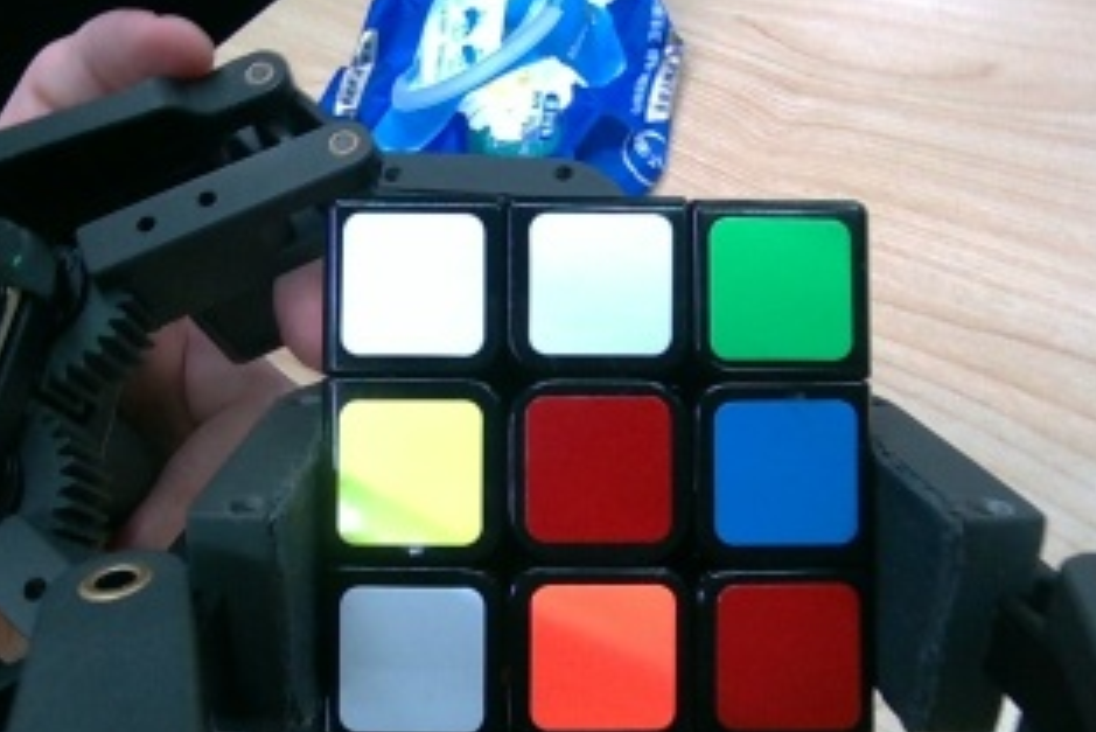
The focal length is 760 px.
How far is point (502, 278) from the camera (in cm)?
8.2
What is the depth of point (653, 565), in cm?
8.0
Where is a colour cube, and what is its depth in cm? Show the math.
Position in the image: (593, 551)
Edges: (334, 472), (866, 472)
Span in pixels = 866 − 334 = 532 px
Real span ≈ 5.7 cm
Distance from the camera = focal length × real span ÷ span in pixels = 760 × 5.7 ÷ 532 = 8.1 cm
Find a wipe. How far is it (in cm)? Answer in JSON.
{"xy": [516, 57], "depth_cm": 27.3}
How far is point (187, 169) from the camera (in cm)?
13.1
